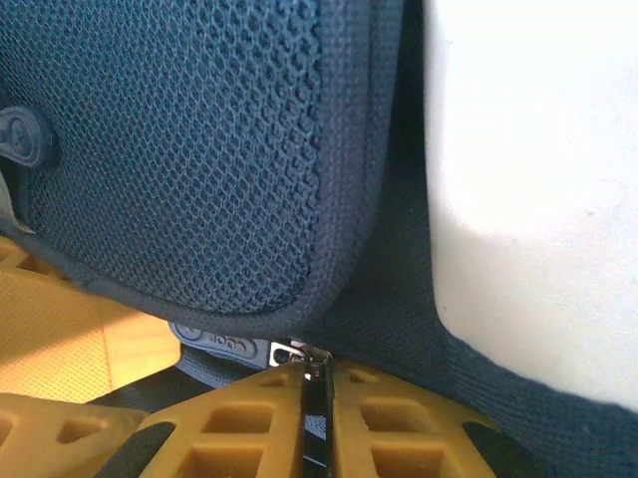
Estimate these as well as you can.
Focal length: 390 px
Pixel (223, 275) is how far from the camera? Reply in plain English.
About 2.8 inches.
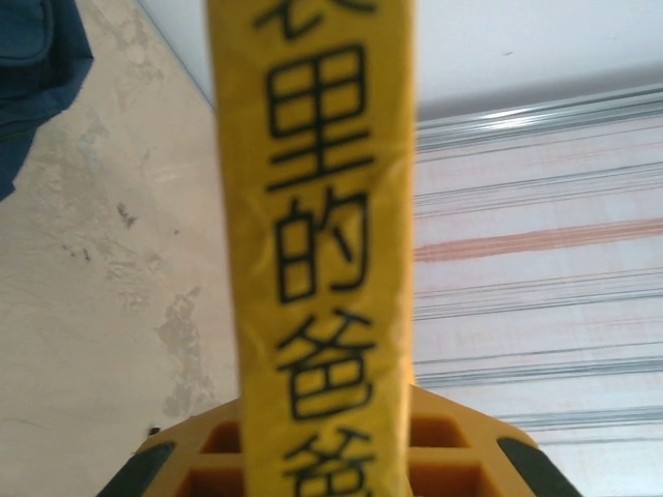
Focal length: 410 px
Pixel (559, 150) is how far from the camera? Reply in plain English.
About 29.7 inches.
